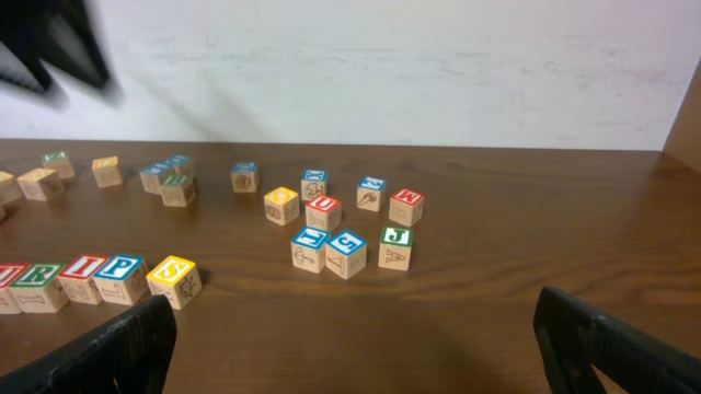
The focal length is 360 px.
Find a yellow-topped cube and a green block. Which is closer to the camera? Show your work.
Yellow-topped cube: at (173, 277), depth ≈ 30.1 cm
Green block: at (398, 236), depth ≈ 35.2 cm
Depths: 30.1 < 35.2
Closer to the camera: yellow-topped cube
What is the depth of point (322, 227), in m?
0.398
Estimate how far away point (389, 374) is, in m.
0.261
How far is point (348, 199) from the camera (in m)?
0.468
